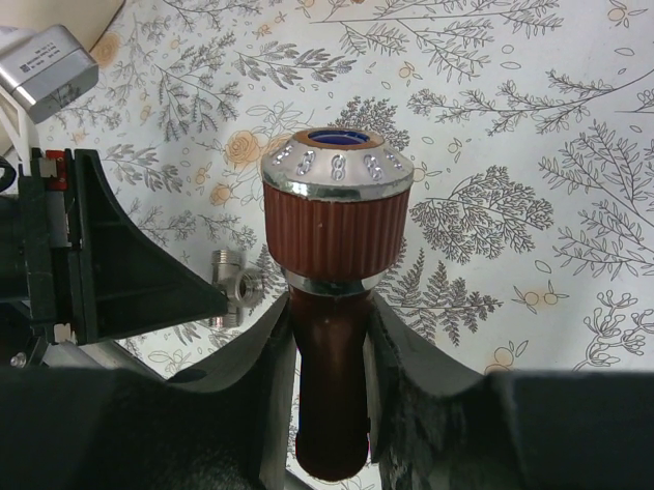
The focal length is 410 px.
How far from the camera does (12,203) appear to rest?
202mm

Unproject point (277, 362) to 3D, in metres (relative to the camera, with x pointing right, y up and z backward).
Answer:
(-0.011, -0.026, -0.088)

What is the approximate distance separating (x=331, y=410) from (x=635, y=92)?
223 millimetres

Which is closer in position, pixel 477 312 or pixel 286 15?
pixel 477 312

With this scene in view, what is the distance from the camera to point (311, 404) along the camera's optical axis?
0.116 metres

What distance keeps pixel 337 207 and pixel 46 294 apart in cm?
17.7

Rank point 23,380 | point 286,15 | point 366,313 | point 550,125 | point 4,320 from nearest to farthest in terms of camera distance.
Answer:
point 23,380 → point 366,313 → point 550,125 → point 286,15 → point 4,320

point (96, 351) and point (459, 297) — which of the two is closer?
point (459, 297)

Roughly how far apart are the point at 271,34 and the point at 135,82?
0.483 ft

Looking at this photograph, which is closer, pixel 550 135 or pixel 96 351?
pixel 550 135

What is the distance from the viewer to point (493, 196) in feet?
0.741

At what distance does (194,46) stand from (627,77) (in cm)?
32.0

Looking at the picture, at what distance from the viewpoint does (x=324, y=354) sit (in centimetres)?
11.0

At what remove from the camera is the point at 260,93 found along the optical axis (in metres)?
0.312

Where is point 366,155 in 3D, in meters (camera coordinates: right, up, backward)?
(0.009, 0.020, -0.091)

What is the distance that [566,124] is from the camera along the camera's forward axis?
0.713ft

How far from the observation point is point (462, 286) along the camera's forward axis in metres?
0.223

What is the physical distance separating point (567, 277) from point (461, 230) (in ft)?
0.191

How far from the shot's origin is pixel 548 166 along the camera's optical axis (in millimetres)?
217

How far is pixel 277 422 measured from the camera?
0.290ft

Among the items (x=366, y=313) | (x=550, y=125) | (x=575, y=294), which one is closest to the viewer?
(x=366, y=313)

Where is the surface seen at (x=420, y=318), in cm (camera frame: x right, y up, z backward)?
(5.3, -4.2, -22.9)

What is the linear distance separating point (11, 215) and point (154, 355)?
5.77 inches
